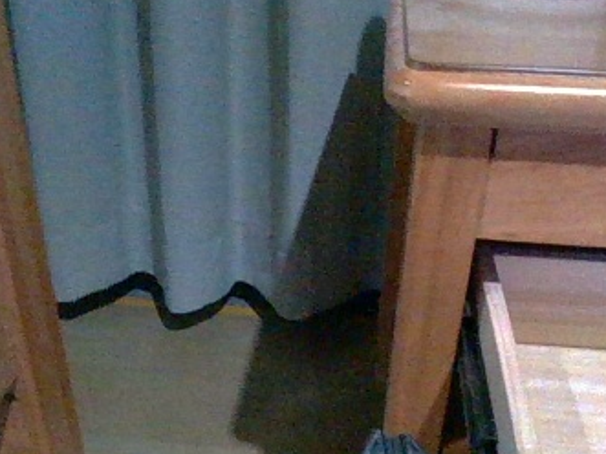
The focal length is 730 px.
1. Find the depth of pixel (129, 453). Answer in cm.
Approx. 77.7 cm.
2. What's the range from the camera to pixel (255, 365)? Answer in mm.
Approx. 949 mm.
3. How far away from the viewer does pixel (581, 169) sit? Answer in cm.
Approx. 35.9 cm.
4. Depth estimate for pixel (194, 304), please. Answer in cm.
Approx. 99.0 cm.
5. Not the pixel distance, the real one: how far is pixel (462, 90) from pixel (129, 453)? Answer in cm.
Approx. 60.0 cm.
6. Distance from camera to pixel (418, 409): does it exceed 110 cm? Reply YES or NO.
NO.
